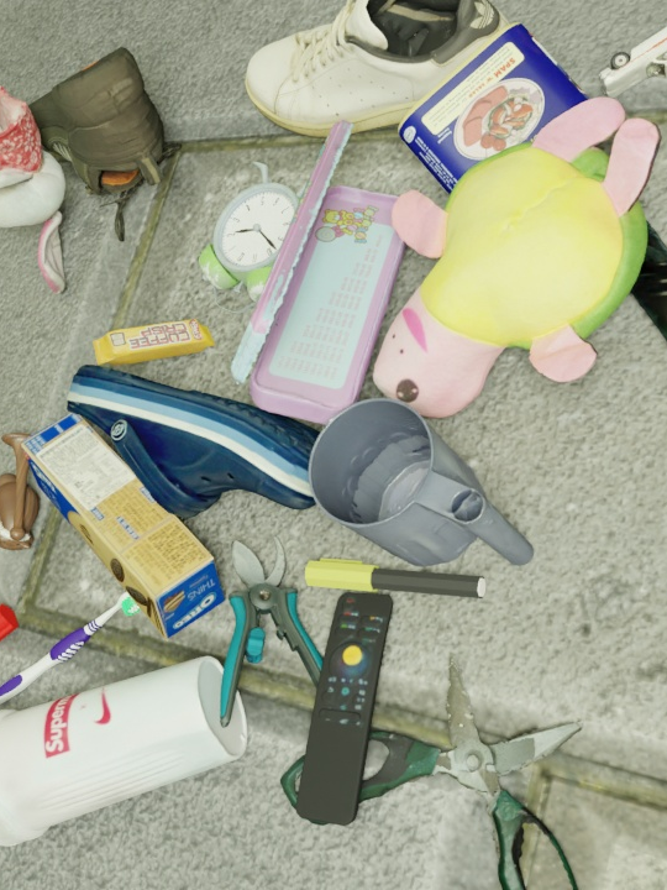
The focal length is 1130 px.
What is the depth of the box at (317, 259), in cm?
78.2
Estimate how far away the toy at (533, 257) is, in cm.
73.2
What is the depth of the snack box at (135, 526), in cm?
87.4
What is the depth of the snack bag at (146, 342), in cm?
91.6
